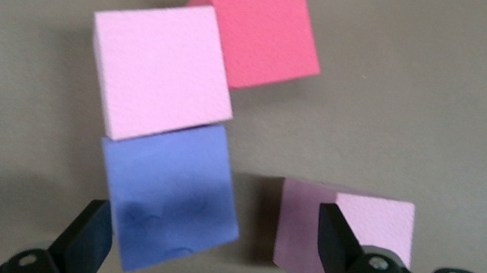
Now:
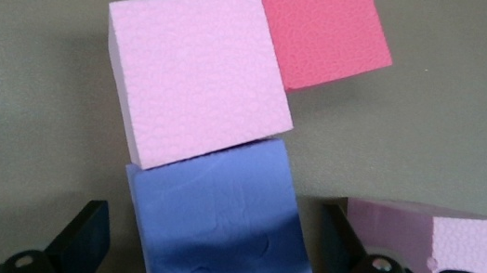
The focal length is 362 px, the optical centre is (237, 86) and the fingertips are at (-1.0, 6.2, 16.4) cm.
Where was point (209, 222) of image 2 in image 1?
[161, 184]
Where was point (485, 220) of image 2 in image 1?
[380, 198]
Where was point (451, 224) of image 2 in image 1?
[351, 199]
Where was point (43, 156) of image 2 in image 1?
[34, 126]
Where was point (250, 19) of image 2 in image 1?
[205, 32]
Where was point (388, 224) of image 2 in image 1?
[309, 199]
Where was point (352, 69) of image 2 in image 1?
[285, 74]
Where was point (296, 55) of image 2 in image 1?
[240, 61]
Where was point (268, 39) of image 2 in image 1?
[218, 48]
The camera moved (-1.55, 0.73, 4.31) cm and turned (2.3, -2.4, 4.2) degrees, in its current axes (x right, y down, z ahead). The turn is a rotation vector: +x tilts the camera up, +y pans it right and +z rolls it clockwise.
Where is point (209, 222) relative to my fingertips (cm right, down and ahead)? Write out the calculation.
Match in image 1: (161, 184)
Lens distortion: small
With the camera's turn undone = (161, 184) rotated by (-2.3, 2.4, -4.2) degrees = (184, 204)
Shift in x = 184 − 209 = -25 px
Pixels from centre = 184 − 237 = -53 px
Depth = (focal length × move right − pixels from centre × move ahead) ÷ shift = (362 × (-1.55) − (-53) × 4.31) ÷ (-25) = (-561.1 − (-228.43)) ÷ (-25) = -332.67 ÷ (-25) = 13.3 cm
Right of the camera = (x − centre x) × depth ÷ focal length = (209 − 237) × 13.3 ÷ 362 = -1.0 cm
Down from the camera = (y − centre y) × depth ÷ focal length = (222 − 86) × 13.3 ÷ 362 = 5.0 cm
From the fingertips = (right, down, depth) − fingertips = (-1.0, 5.0, 13.3) − (-1.0, 6.2, 16.4) = (0.0, -1.2, -3.1) cm
Between the fingers? maybe
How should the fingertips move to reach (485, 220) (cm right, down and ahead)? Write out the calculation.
Match in image 1: (380, 198)
Lens distortion: small
With the camera's turn undone = (380, 198) rotated by (-2.3, 2.4, -4.2) degrees = (408, 205)
Shift in x = 408 − 485 = -77 px
Pixels from centre = 408 − 237 = 171 px
Depth = (focal length × move right − pixels from centre × move ahead) ÷ shift = (362 × (-1.55) − 171 × 4.31) ÷ (-77) = (-561.1 − 737.01) ÷ (-77) = -1298.11 ÷ (-77) = 16.9 cm
Right of the camera ≈ 11.7 cm
Down from the camera ≈ 6.4 cm
From the fingertips = (right, down, depth) − fingertips = (11.7, 6.4, 16.9) − (-1.0, 6.2, 16.4) = (12.7, 0.2, 0.5) cm
Between the fingers? no
